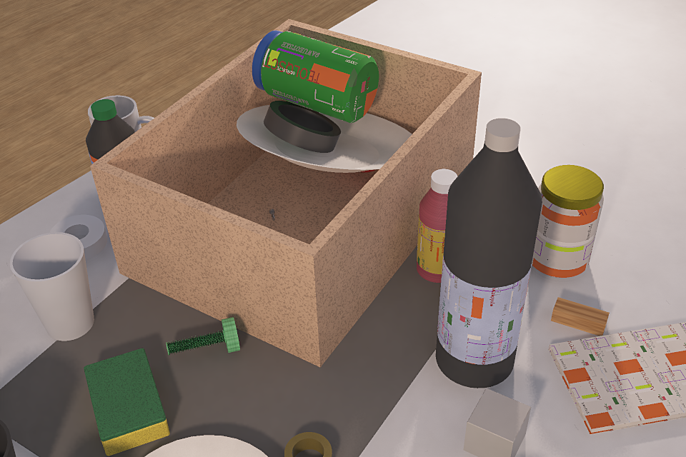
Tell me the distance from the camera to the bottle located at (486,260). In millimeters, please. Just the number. 790
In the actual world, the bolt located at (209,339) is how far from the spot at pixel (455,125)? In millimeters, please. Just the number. 405
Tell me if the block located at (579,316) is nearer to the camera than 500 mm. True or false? false
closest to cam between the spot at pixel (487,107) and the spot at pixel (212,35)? spot at pixel (487,107)
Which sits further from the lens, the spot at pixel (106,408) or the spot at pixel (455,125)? spot at pixel (455,125)
